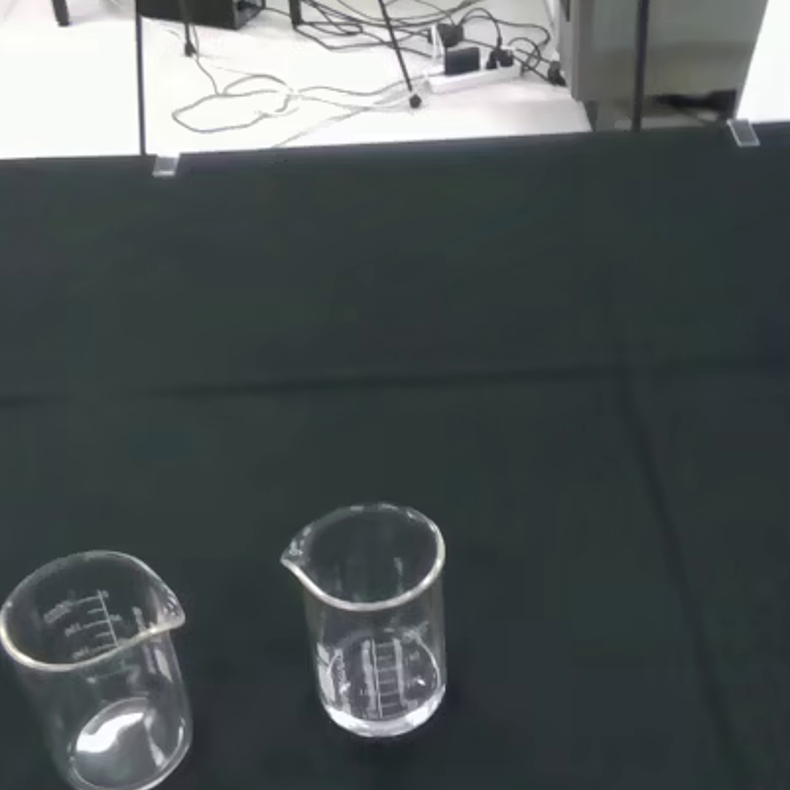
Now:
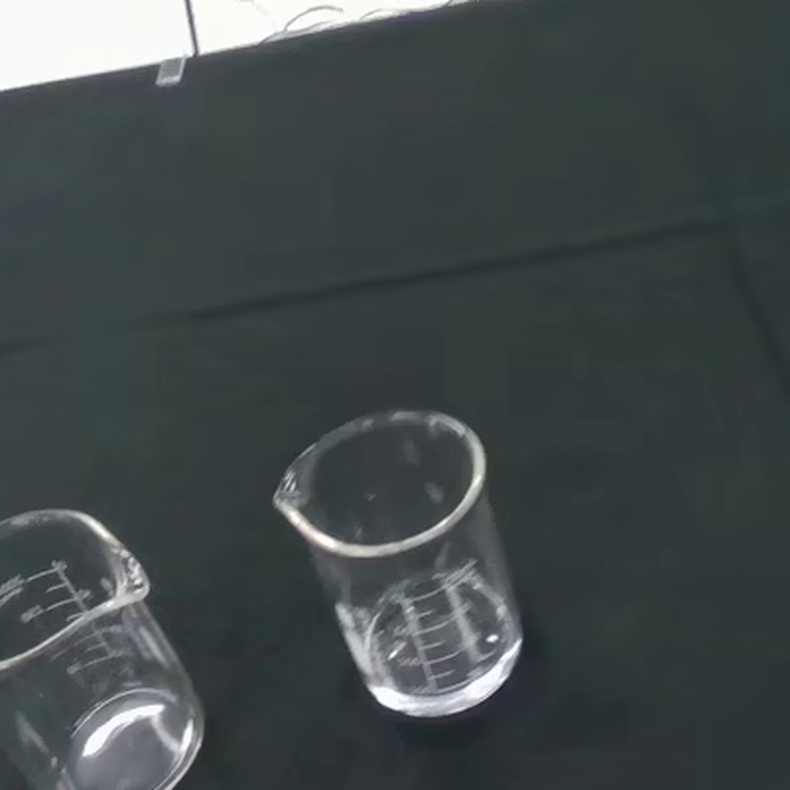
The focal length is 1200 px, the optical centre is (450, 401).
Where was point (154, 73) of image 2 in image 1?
[150, 165]
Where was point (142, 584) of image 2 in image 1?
[179, 615]
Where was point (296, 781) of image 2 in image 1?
[266, 778]
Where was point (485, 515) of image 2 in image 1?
[437, 589]
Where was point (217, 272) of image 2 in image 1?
[206, 355]
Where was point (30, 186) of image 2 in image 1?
[38, 254]
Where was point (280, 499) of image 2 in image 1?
[287, 559]
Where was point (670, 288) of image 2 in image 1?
[578, 418]
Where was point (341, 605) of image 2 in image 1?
[320, 644]
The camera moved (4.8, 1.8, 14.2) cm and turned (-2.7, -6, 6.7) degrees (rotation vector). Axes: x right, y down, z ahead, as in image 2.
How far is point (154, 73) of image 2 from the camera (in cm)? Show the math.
Match in image 1: (150, 165)
Lens distortion: small
With the camera's turn undone = (150, 165) rotated by (2.7, 6, -6.7) degrees = (250, 141)
Disparity in x = 250 - 154 = 96 px
Pixels from centre = 250 - 450 = -200 px
Depth = (focal length * move right - pixels from centre * move ahead) / disparity = (1200 * 4.8 - (-200) * 14.2) / 96 = (5760 - (-2840)) / 96 = 8600 / 96 = 89.6 cm
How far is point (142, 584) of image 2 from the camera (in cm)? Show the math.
Match in image 1: (179, 615)
Lens distortion: small
With the camera's turn undone = (179, 615) rotated by (2.7, 6, -6.7) degrees = (332, 576)
Disparity in x = 332 - 142 = 190 px
Pixels from centre = 332 - 450 = -118 px
Depth = (focal length * move right - pixels from centre * move ahead) / disparity = (1200 * 4.8 - (-118) * 14.2) / 190 = (5760 - (-1675.6)) / 190 = 7435.6 / 190 = 39.1 cm
